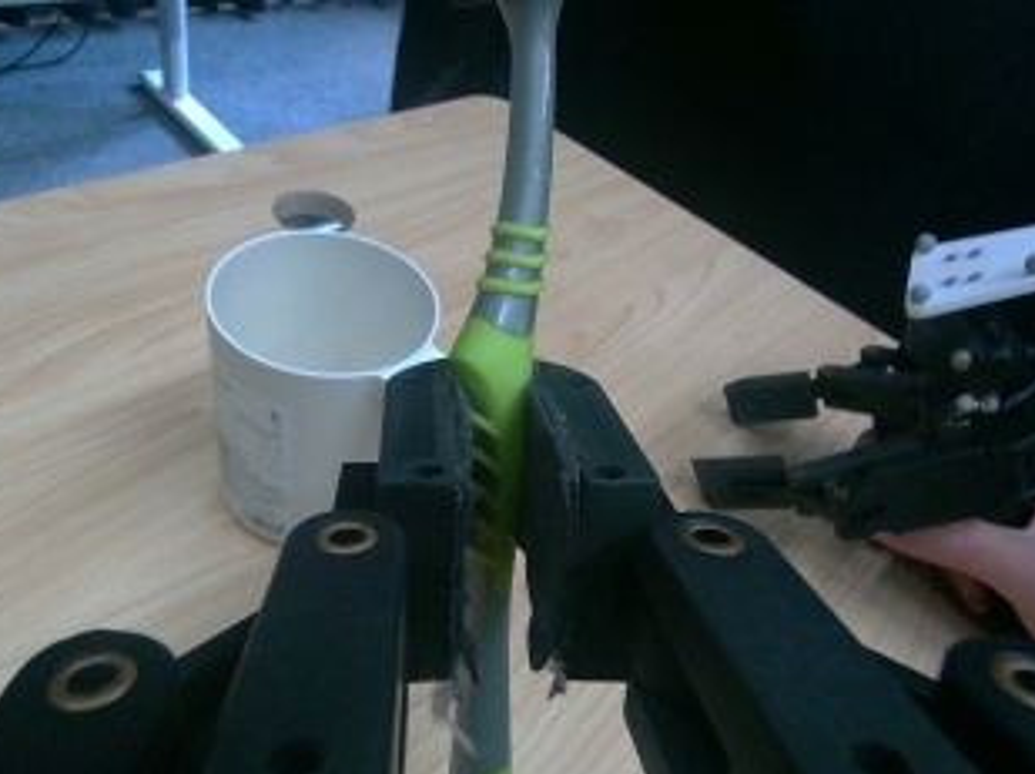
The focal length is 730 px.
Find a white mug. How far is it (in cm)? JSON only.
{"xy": [313, 393], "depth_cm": 21.4}
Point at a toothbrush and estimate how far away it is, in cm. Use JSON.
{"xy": [504, 360], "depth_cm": 9.9}
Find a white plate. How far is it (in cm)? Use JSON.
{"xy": [1023, 259], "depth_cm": 24.2}
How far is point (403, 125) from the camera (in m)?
0.54
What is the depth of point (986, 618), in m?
0.32
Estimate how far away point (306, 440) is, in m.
0.23
